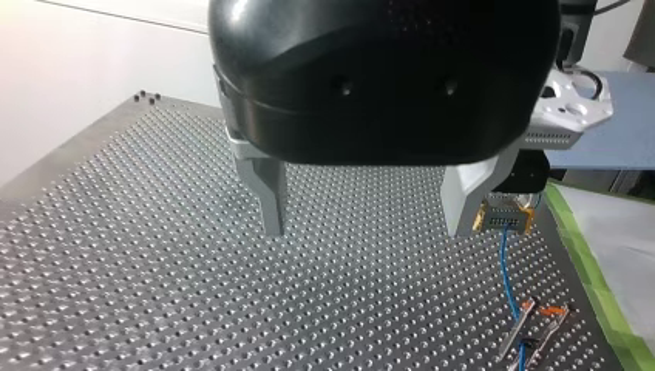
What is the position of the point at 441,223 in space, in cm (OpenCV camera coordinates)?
(16.9, 3.6, 73.2)

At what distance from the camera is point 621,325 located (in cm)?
59.6

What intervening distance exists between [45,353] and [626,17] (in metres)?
1.56

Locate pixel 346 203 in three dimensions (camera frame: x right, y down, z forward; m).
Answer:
(0.022, 0.005, 0.733)

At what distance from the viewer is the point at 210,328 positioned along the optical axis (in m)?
0.48

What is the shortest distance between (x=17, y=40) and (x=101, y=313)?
128.9 cm

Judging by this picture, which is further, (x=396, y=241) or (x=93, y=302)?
(x=396, y=241)

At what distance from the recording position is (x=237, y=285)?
536 millimetres

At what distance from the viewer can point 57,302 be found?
47.2cm

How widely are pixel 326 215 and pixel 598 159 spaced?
23.46 inches

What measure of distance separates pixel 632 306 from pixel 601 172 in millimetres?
868

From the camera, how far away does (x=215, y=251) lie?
1.899ft

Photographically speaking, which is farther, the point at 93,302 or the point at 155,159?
the point at 155,159

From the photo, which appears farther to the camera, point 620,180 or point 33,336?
point 620,180

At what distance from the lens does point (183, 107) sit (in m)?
0.94

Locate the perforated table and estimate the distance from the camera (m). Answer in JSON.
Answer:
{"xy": [147, 262], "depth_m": 0.542}

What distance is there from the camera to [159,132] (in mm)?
826

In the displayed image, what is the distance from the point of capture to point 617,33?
1.36 metres
